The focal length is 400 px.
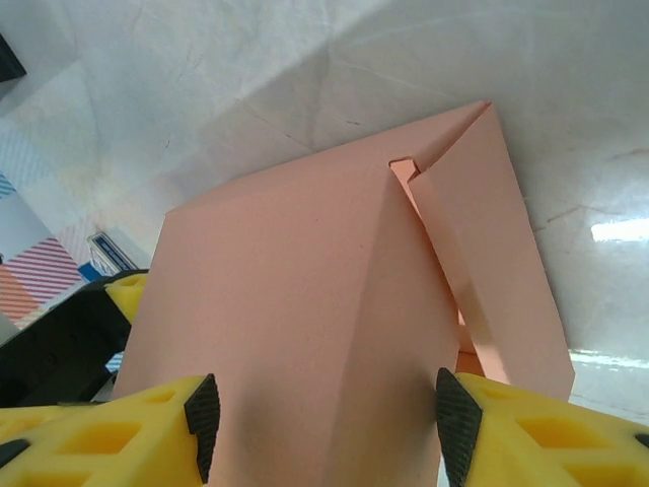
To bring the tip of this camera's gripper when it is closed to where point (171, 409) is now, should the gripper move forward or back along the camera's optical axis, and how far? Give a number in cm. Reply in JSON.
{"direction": "back", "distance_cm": 2.0}

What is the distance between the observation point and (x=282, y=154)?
176 millimetres

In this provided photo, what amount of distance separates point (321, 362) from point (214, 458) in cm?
4.2

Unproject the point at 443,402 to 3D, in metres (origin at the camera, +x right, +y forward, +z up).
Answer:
(0.027, 0.087, -0.034)

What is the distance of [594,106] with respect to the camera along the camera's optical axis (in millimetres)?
95

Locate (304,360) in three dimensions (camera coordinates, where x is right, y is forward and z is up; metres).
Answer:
(-0.003, 0.086, -0.025)

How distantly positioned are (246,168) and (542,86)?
0.443 feet

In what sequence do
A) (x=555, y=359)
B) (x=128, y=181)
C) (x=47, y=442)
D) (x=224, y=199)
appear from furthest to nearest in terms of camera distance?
(x=128, y=181) → (x=224, y=199) → (x=555, y=359) → (x=47, y=442)

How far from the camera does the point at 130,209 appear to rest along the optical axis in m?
0.335

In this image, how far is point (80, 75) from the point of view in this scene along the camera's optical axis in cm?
25.1

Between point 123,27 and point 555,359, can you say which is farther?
point 123,27

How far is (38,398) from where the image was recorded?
185mm

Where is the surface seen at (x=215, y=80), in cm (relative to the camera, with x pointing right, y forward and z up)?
(-4.6, 17.5, 7.2)

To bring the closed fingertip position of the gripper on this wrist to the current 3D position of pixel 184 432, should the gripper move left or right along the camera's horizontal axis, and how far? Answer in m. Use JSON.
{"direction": "left", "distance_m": 0.027}

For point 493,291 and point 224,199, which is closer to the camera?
point 493,291

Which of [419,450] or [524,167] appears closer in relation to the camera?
[419,450]

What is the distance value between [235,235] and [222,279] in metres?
0.015

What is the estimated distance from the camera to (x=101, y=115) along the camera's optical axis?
0.871 feet

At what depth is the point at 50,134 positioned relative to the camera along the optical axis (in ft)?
1.157

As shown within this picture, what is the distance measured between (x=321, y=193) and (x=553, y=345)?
0.093m

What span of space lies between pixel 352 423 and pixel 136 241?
0.352 metres

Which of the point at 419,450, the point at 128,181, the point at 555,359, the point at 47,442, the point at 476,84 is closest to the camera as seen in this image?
the point at 47,442

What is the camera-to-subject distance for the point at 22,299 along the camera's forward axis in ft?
2.076

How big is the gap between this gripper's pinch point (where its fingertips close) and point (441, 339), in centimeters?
3.1

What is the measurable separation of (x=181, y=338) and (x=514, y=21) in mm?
134

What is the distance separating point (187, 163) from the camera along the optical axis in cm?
23.2

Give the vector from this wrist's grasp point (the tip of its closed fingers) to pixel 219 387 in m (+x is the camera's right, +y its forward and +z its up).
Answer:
(-0.028, 0.014, -0.003)
